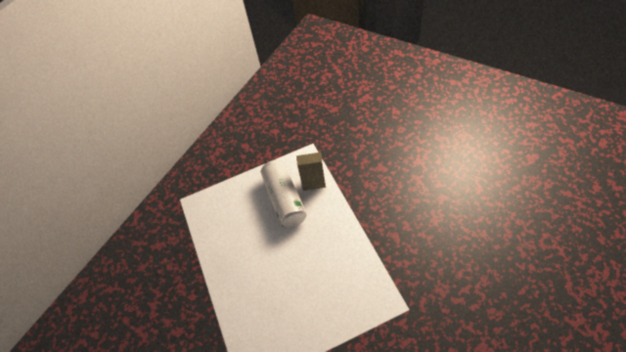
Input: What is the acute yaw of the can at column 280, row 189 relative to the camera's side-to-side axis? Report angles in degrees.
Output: 69 degrees
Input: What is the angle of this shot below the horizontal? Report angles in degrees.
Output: 56 degrees
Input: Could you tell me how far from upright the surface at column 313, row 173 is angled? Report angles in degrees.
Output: 0 degrees
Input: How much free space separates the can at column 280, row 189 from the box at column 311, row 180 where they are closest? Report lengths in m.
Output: 0.014 m
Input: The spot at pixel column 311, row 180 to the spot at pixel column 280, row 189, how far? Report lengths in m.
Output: 0.067 m
